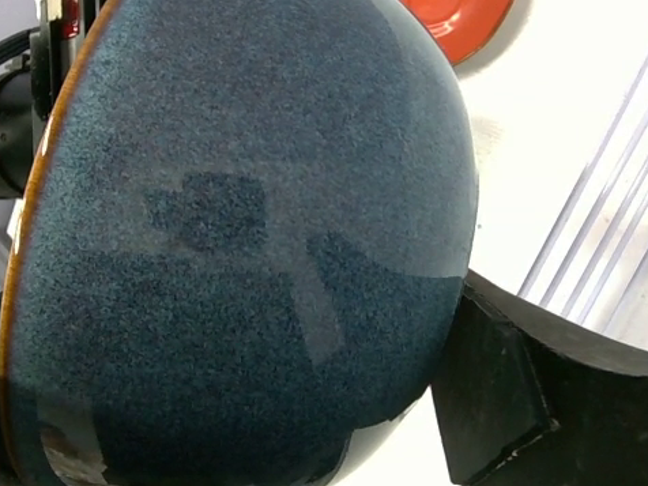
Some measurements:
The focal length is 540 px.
If the robot shifts sideways to the camera's left, does it go toward or away from the dish rack at (620, 266)?
away from
To get the dish rack at (620, 266) out of the picture by the longest sideways route, do I slide it right or left?
left
